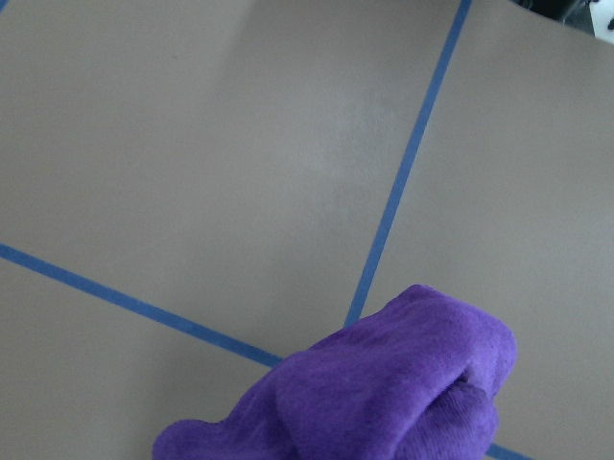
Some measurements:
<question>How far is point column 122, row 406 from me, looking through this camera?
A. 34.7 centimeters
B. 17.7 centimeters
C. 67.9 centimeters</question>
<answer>A</answer>
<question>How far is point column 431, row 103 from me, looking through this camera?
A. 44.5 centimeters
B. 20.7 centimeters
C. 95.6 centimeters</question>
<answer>A</answer>
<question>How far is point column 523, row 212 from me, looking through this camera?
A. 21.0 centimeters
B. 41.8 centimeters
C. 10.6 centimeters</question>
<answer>B</answer>
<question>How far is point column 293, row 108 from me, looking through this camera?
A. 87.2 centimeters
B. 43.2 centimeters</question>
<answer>B</answer>
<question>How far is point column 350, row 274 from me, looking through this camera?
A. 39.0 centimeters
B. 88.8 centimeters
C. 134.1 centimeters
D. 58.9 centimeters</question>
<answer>A</answer>
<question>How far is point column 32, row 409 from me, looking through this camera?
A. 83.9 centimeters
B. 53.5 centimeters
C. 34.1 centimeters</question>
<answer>C</answer>
